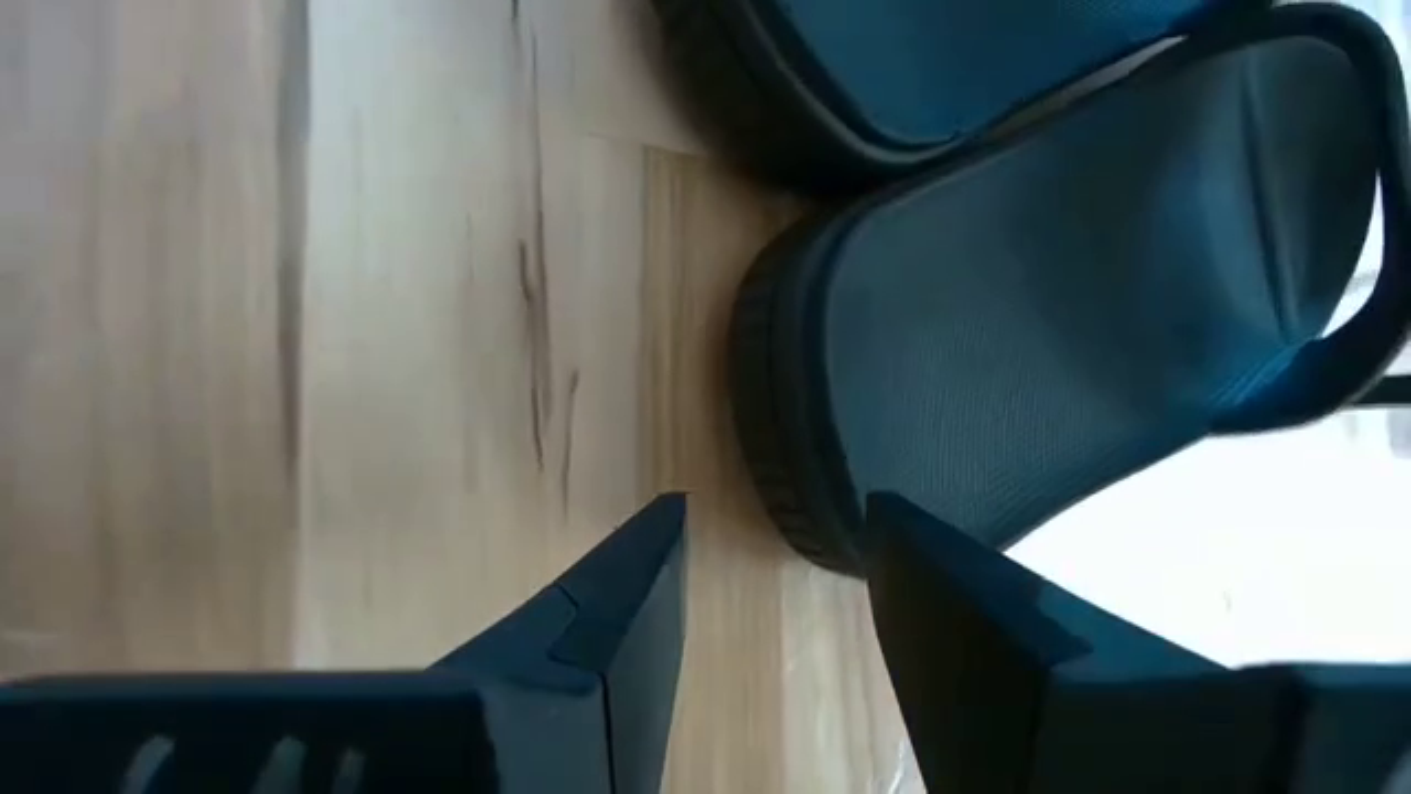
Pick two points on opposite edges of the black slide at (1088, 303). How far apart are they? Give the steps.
Actual size ≈ 8.3 cm
Opposite edges: (1024, 131), (1148, 463)
Size in the image = √((1148 − 1024)² + (463 − 131)²) = 354 px
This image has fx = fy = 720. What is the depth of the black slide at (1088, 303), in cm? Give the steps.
Distance = focal length × actual size ÷ size in the image = 720 × 8.3 ÷ 354 = 16.9 cm
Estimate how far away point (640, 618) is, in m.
0.068
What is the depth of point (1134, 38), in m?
0.168
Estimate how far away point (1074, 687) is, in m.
0.056
